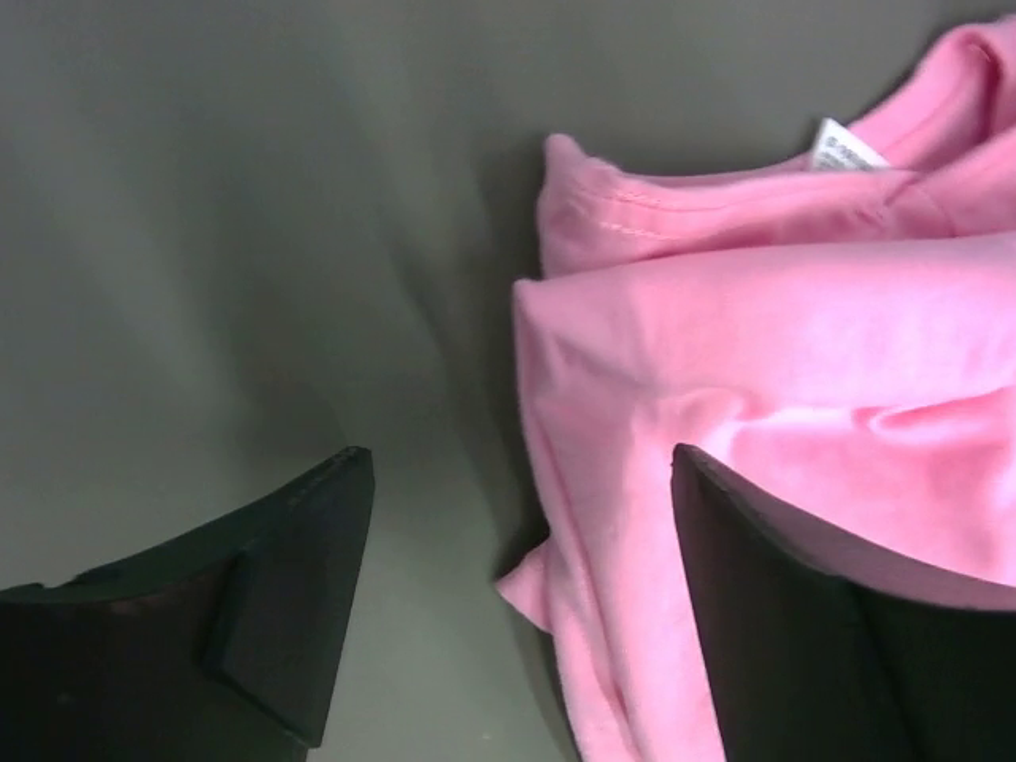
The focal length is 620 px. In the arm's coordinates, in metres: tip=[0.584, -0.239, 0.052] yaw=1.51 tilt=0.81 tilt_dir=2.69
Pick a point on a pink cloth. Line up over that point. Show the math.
Pink cloth: at (842, 365)
Going straight down, the gripper lands at: (490, 441)
Error right in the picture ≈ 0.074 m
Error up in the picture ≈ 0.023 m
Picture right, in the arm's axes = (cos(yaw), sin(yaw)) = (cos(1.51), sin(1.51)) = (0.061, 0.998)
Picture up, in the arm's axes = (-sin(yaw), cos(yaw)) = (-0.998, 0.061)
Move = error right × picture right + error up × picture up = 0.074 × (0.061, 0.998) + 0.023 × (-0.998, 0.061) = (-0.018, 0.075) m
Goal = tip + move = (0.584, -0.239) + (-0.018, 0.075) = (0.566, -0.164) m
Distance to move = √((-0.018)² + 0.075²) = 0.077 m
Lined up before the move (within 0.02 m)? 0.077 ≥ 0.02, so no
